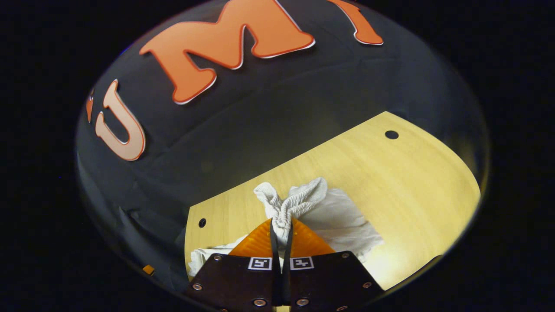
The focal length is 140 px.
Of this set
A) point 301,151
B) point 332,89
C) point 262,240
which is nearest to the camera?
point 262,240

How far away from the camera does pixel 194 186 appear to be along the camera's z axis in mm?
444

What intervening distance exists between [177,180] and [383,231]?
0.632 m

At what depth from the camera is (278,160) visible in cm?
46.6

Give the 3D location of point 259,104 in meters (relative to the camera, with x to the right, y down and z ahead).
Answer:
(-0.053, -0.171, 0.351)

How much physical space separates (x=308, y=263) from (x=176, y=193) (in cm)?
58.5

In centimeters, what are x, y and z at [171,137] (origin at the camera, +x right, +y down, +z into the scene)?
(-32.5, -7.7, 32.8)

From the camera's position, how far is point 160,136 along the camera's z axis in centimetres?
30.6

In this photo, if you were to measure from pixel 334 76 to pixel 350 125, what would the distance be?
0.702ft

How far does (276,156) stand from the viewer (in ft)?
1.494

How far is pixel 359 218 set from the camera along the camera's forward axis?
214mm

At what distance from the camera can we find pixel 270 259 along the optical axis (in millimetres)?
63

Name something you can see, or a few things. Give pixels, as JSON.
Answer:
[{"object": "gathered elastic waistband", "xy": [299, 200]}, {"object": "tabletop", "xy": [399, 182]}]

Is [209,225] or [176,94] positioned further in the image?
[209,225]

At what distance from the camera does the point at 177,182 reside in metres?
0.418

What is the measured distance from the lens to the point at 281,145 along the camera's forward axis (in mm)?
438

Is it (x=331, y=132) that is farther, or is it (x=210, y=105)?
(x=331, y=132)

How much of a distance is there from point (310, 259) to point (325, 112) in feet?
1.442
